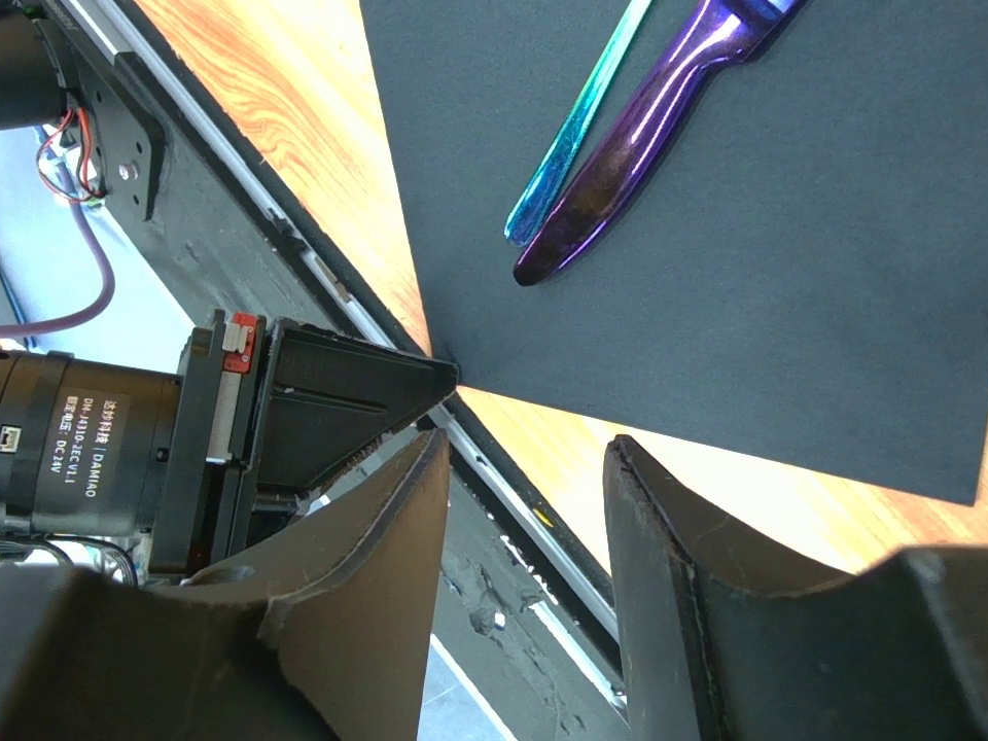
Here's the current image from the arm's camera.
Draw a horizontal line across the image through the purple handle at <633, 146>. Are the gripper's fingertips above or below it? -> below
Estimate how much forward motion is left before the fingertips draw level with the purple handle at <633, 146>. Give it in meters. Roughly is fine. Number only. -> 0.08
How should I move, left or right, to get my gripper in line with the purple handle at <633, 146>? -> right
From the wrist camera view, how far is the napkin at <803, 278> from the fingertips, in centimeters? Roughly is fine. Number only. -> 9
